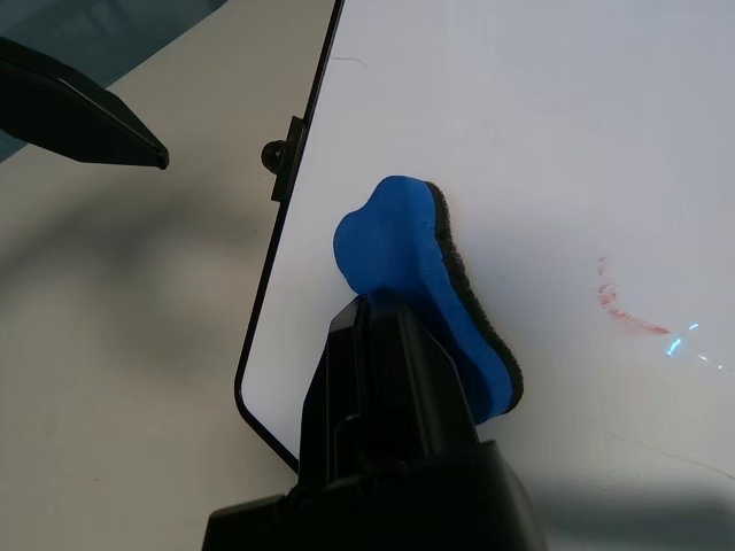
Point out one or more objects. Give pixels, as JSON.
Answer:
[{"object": "eraser", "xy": [420, 276]}]

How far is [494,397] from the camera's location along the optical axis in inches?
4.16
